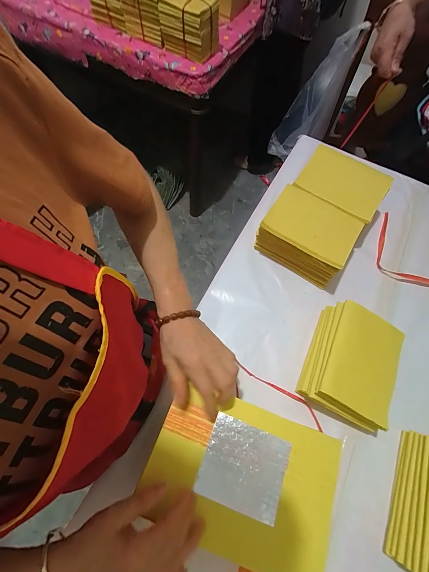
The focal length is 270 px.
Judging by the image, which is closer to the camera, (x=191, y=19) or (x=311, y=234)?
(x=311, y=234)

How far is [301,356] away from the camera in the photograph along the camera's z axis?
0.47 m

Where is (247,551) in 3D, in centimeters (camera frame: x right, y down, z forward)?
(3.6, 29.7, 29.9)

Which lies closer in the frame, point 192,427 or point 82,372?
point 82,372

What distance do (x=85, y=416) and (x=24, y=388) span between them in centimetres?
5.5

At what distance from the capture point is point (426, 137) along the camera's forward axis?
703 millimetres

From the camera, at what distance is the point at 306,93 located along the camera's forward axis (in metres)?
1.20

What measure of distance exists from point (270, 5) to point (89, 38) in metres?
0.75

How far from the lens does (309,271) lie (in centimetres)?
52.0

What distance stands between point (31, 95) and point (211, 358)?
286 millimetres

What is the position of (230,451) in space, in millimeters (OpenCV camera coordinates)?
(20, 210, 341)

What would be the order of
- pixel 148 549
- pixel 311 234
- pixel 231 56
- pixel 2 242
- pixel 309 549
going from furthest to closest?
pixel 231 56
pixel 311 234
pixel 309 549
pixel 148 549
pixel 2 242

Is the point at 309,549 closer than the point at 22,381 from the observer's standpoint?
No

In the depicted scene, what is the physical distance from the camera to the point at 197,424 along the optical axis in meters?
0.35

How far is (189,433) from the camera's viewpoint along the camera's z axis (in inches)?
13.56

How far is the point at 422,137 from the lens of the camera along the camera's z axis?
2.332 ft

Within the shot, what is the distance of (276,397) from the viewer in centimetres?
44.3

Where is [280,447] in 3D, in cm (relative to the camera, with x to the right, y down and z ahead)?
(8.5, 20.8, 34.5)

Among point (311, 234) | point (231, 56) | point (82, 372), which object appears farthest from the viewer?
point (231, 56)

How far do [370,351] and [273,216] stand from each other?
0.887 ft

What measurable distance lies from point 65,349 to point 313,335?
0.41 m

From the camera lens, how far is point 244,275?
0.54 meters

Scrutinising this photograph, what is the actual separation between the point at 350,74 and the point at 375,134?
300 millimetres
